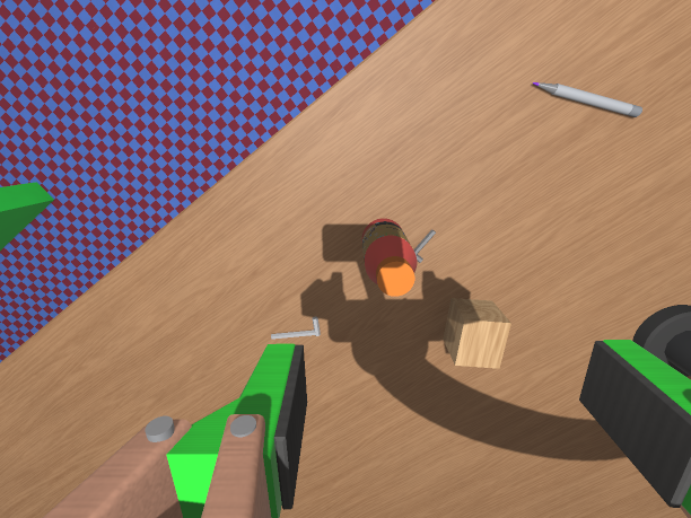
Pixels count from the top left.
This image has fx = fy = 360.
Prompt: Give the depth of the hex key near [422, 244] relative to the camera.
Response: About 39.3 centimeters.

Prompt: What is the distance between the camera and the point at [138, 204]?
Response: About 108.2 centimeters.

Prompt: How long would a straight line from the pen near [592, 98] to the block near [475, 333] be?
Response: About 24.9 centimeters.

Prompt: For this image, determine the depth of the block near [475, 333].
Response: About 37.5 centimeters.

Prompt: Depth to the pen near [592, 98], please.
Response: About 34.0 centimeters.

